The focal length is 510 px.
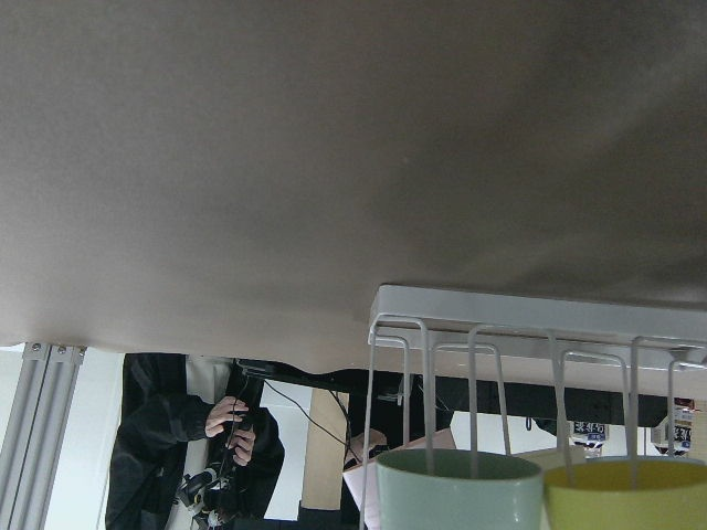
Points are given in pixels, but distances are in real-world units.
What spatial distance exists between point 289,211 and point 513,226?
7.1 cm

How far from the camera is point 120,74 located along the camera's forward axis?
10.2 cm

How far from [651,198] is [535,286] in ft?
0.318

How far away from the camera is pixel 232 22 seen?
8.6 centimetres

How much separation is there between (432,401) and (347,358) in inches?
13.64

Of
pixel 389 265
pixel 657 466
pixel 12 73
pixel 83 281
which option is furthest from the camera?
pixel 83 281

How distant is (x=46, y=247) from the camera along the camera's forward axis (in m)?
0.236

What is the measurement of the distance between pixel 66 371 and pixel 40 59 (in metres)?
0.667

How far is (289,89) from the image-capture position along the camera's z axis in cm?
10.2

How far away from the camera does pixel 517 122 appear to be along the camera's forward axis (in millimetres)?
106

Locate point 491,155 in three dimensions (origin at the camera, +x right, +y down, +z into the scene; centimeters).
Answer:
(3.2, -2.6, 12.0)

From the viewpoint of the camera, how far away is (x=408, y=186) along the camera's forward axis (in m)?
0.140

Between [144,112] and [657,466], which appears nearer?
[144,112]

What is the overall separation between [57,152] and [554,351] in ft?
0.767

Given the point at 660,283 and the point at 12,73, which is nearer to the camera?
the point at 12,73

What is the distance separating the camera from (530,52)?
8.6 cm

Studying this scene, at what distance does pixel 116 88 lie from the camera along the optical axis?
0.107 meters

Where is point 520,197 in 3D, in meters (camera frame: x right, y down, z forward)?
(0.046, -0.019, 0.141)

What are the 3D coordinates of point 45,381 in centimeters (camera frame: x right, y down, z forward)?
(-39.4, 14.6, 65.5)

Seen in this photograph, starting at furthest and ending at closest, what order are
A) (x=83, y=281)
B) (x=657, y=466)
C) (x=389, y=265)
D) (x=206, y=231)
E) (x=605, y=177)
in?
(x=83, y=281)
(x=657, y=466)
(x=389, y=265)
(x=206, y=231)
(x=605, y=177)

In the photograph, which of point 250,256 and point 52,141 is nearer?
point 52,141

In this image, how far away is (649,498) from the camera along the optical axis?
0.643 ft

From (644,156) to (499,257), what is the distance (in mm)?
83
